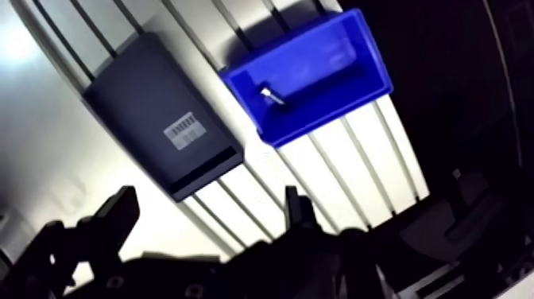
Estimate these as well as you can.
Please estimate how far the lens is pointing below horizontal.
approximately 65°
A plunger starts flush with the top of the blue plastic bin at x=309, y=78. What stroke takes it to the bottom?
approximately 7.1 cm
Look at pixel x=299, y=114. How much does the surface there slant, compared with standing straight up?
approximately 5°
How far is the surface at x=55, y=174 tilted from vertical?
approximately 90°
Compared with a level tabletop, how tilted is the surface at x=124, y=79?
approximately 3°
